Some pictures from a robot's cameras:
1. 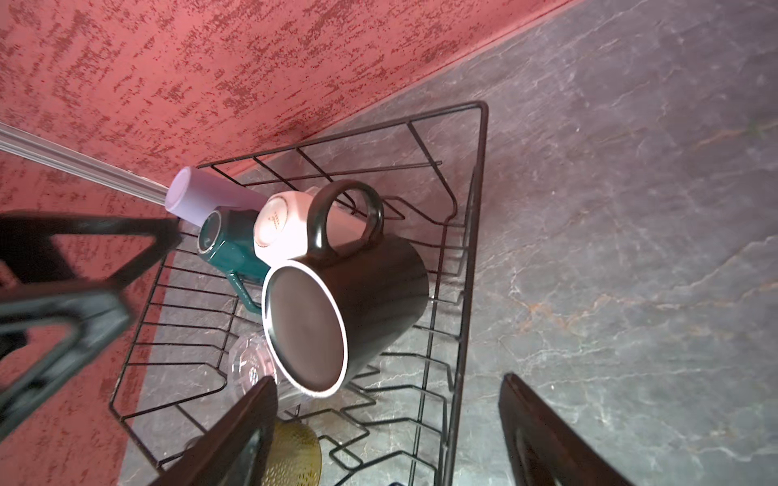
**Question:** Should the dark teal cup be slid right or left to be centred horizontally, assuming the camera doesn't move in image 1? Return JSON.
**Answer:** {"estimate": "right"}

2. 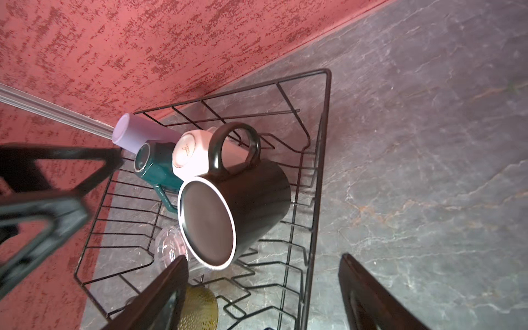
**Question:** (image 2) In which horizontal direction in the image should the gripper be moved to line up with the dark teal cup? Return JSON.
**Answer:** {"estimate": "left"}

